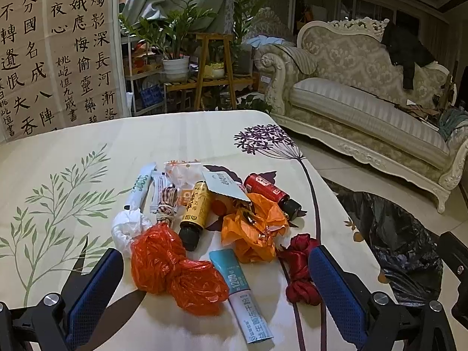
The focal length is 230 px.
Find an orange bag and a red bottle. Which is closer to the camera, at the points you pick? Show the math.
Orange bag: pixel (252, 228), depth ≈ 18.1 cm
Red bottle: pixel (256, 183), depth ≈ 25.9 cm
Depths: 18.1 < 25.9
Closer: orange bag
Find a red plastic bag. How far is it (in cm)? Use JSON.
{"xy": [160, 265], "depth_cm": 15.9}
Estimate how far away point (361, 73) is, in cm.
151.2
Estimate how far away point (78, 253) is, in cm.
20.0
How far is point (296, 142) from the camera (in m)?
1.658
